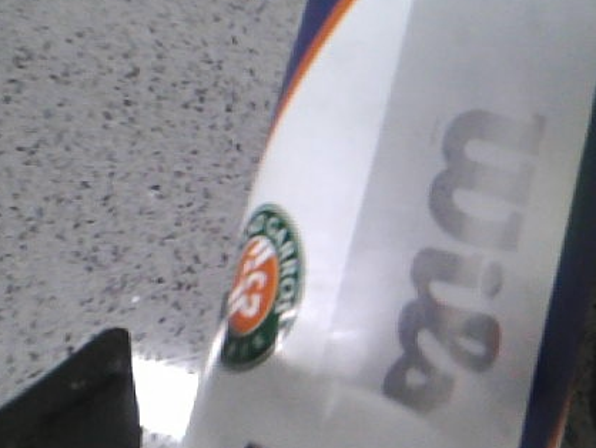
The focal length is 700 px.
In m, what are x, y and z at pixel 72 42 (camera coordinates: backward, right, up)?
(-0.219, -0.069, 0.056)

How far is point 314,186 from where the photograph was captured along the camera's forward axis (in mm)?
124

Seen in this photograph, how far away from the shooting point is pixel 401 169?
11.8cm

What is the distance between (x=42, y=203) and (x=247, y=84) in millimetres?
70

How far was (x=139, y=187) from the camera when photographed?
0.686 ft

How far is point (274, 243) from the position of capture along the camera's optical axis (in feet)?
0.415

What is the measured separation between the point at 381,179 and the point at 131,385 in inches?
2.05

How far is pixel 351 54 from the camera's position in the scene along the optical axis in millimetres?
125

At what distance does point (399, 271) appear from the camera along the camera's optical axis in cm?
11.6

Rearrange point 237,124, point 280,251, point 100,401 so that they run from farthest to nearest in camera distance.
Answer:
point 237,124 > point 280,251 > point 100,401

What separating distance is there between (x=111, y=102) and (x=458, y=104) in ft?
0.420

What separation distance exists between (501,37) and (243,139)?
0.099 m

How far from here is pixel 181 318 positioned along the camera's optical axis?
202 millimetres

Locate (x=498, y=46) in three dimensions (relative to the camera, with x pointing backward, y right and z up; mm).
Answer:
(-119, 35, 31)

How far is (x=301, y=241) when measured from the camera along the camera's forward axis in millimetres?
123

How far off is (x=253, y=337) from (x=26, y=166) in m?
0.124

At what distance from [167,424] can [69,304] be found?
0.045 metres

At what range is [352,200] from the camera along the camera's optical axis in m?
0.120

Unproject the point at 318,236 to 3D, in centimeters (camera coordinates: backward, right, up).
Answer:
(-12.1, 0.4, -0.2)

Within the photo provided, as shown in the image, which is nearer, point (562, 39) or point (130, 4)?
point (562, 39)

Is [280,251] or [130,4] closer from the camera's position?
[280,251]

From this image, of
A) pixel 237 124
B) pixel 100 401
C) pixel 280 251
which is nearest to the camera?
pixel 100 401
